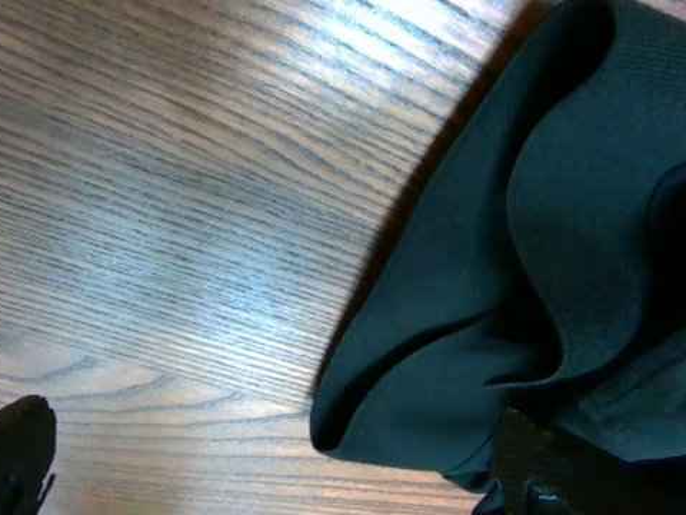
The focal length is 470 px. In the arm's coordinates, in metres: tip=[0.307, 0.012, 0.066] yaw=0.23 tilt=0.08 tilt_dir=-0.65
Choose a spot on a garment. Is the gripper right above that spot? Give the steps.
Garment: pixel (548, 308)
Where the gripper would land: (264, 248)
Error right in the image ≈ 0.101 m
Error up in the image ≈ -0.020 m
Image right, in the arm's axes = (cos(yaw), sin(yaw)) = (cos(0.23), sin(0.23)) = (0.974, 0.228)
Image up, in the arm's axes = (-sin(yaw), cos(yaw)) = (-0.228, 0.974)
Move = error right × image right + error up × image up = 0.101 × (0.974, 0.228) + (-0.020) × (-0.228, 0.974) = (0.103, 0.004) m
Goal = tip + move = (0.307, 0.012) + (0.103, 0.004) = (0.410, 0.016) m
Length of the move = √(0.103² + 0.004²) = 0.103 m
Lined up (within 0.02 m)? 0.103 ≥ 0.02, so no
